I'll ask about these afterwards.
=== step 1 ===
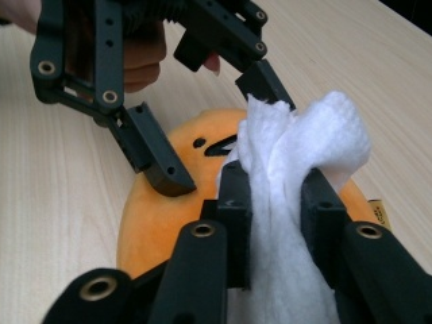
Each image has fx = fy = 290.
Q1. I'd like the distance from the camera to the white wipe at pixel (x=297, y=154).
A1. The z-distance from the camera to the white wipe at pixel (x=297, y=154) is 9.0cm.

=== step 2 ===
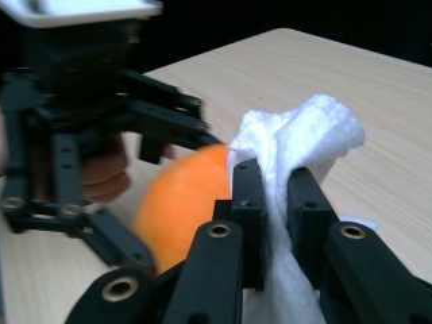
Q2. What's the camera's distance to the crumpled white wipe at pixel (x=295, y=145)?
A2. The distance between the lens and the crumpled white wipe at pixel (x=295, y=145) is 9.5cm.

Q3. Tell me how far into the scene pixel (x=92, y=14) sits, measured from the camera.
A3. Measured from the camera, pixel (x=92, y=14) is 14.0cm away.

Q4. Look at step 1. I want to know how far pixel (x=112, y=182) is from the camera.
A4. The camera is separated from pixel (x=112, y=182) by 22.0cm.

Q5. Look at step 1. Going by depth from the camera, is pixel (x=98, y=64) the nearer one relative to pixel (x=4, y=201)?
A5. Yep.

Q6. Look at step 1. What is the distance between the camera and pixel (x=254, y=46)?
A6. Pixel (x=254, y=46) is at a depth of 15.4cm.

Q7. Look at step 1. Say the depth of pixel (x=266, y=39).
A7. Pixel (x=266, y=39) appears at a camera distance of 37.8cm.

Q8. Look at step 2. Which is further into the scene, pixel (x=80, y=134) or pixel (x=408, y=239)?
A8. Of the two, pixel (x=80, y=134) and pixel (x=408, y=239), the farther is pixel (x=408, y=239).

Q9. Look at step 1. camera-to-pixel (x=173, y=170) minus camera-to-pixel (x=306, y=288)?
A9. Seen from the camera, pixel (x=173, y=170) lies further off than pixel (x=306, y=288) by about 3.6cm.

